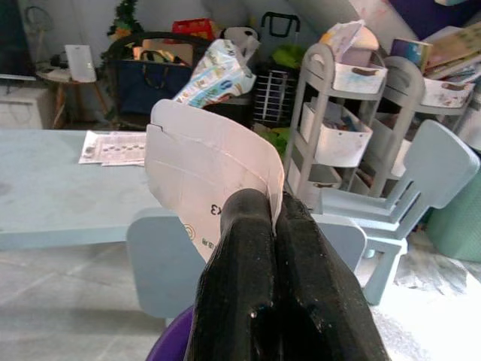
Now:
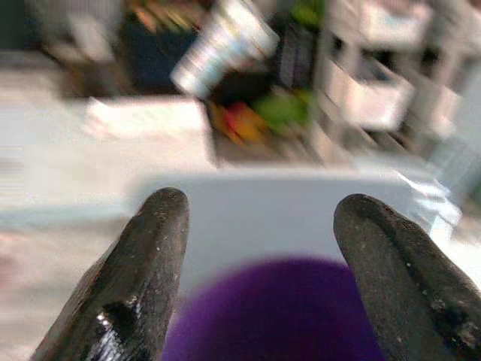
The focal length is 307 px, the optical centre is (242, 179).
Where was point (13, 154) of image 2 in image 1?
[2, 176]
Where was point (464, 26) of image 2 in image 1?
[414, 87]
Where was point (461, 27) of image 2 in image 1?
[412, 87]
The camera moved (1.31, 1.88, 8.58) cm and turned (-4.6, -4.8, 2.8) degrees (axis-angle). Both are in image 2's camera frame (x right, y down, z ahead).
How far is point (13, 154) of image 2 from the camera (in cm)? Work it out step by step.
Match in image 1: (2, 176)
Lens distortion: small
Without the rotation = (2, 176) rotated by (4.6, 4.8, -2.8) degrees = (40, 163)
Parallax in x = 40 - 13 = 27 px
Pixels from centre = 40 - 242 = -202 px
Depth = (focal length * move right - pixels from centre * move ahead) / parallax = (307 * 1.31 - (-202) * 8.58) / 27 = (402.17 - (-1733.16)) / 27 = 2135.33 / 27 = 79.1 cm
